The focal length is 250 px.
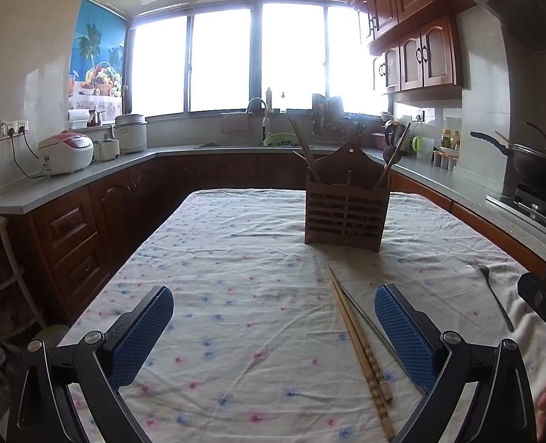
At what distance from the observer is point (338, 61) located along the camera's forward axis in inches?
75.91

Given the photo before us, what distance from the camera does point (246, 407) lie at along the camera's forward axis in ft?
0.538

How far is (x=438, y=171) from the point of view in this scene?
99.3 cm

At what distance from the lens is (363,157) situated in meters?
0.431

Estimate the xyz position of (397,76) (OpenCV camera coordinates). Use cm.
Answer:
(89.8, -103.7, 138.1)

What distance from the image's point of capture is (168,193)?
1638mm

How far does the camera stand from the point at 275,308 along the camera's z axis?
0.951 ft

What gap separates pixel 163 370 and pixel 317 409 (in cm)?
14.8

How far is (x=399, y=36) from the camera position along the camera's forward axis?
116.4 centimetres

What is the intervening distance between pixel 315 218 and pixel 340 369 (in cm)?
27.4

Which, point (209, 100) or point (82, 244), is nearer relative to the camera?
point (82, 244)

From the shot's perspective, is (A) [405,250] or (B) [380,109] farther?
(B) [380,109]

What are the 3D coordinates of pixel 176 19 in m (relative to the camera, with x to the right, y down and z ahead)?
(-0.979, -2.050, 1.720)

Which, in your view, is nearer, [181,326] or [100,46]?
[181,326]

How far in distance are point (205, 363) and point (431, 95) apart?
1.791 metres

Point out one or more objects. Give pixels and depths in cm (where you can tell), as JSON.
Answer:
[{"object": "table", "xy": [223, 273], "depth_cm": 35.9}, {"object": "wooden slatted utensil holder", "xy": [346, 205], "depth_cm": 40.8}, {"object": "metal fork", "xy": [494, 299]}, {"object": "metal chopstick", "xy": [368, 321], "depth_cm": 26.1}]

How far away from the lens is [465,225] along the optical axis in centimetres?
51.8

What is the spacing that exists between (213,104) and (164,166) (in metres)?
0.933
